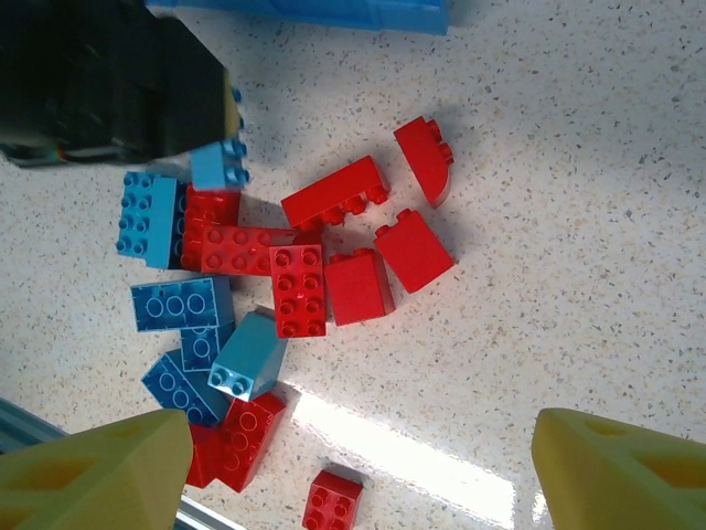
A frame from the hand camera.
If fog creeps into the image from the bottom edge, which of the red lego at x=356, y=281 or the blue brick at x=246, y=367 is swallowed first? Answer in JSON. -> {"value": "the blue brick"}
If every pixel's y were replaced by height minus y, which side would the blue brick at x=246, y=367 land on, right or left? Answer in JSON. -> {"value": "left"}
Numbering the items starting from the image's right edge, which gets number 1, the blue brick at x=246, y=367 or the red block at x=408, y=245? Answer in JSON. -> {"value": "the red block"}
